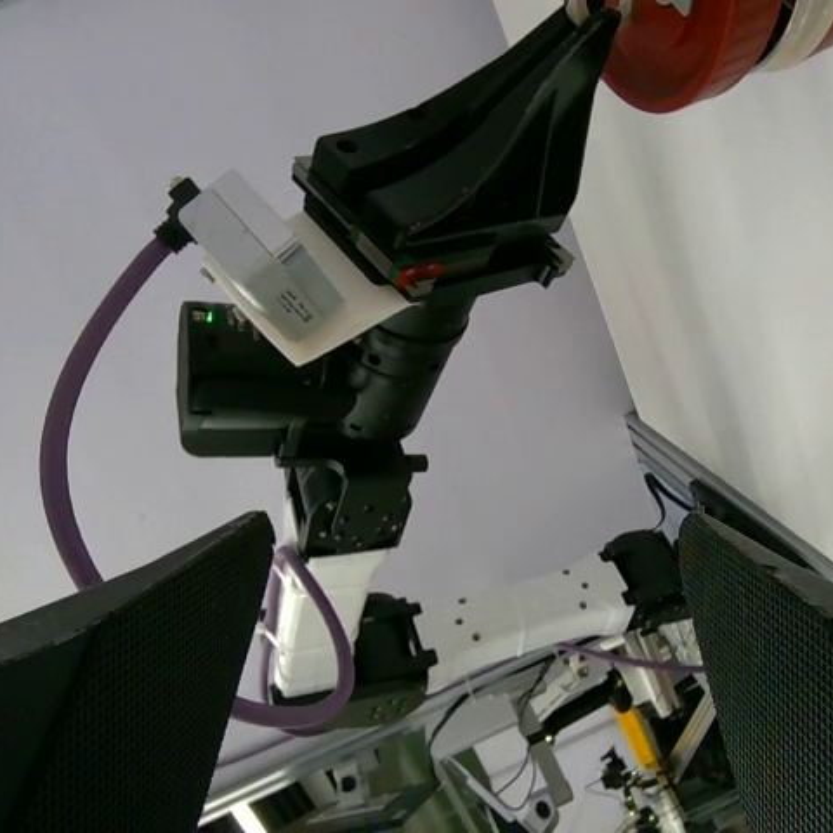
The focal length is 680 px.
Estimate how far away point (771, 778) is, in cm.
10.1
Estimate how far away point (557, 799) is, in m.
1.022
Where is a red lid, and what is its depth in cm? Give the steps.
Location: (672, 61)
Edges: (609, 56), (760, 56)
Apparent size = 760 - 609 = 151 px
Real size: about 5.9 cm
Depth = focal length * real size / apparent size = 680 * 5.9 / 151 = 26.6 cm
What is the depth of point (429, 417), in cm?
89.4
